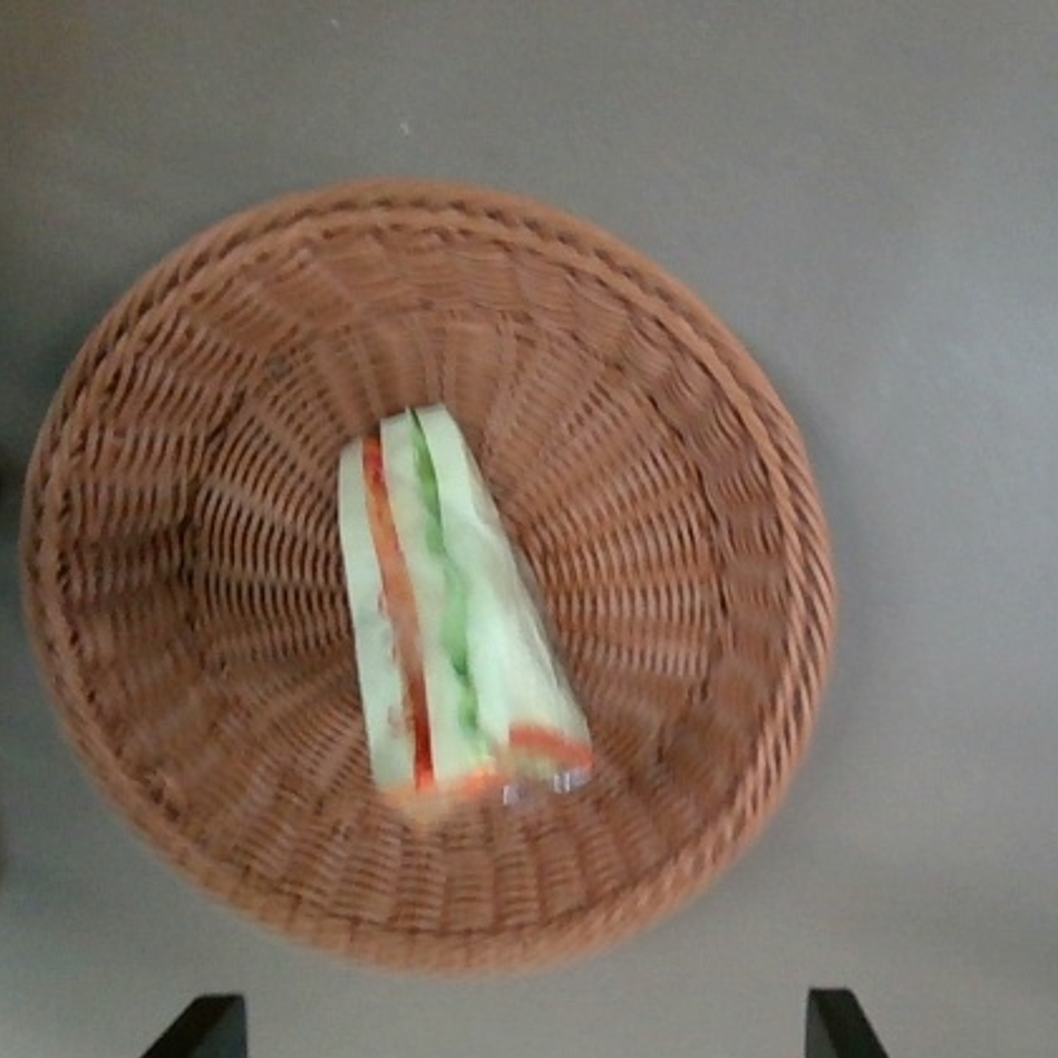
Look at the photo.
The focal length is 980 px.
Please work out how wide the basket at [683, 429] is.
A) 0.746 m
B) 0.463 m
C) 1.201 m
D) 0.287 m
D
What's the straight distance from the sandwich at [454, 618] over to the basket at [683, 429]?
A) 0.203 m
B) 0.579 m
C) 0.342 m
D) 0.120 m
D
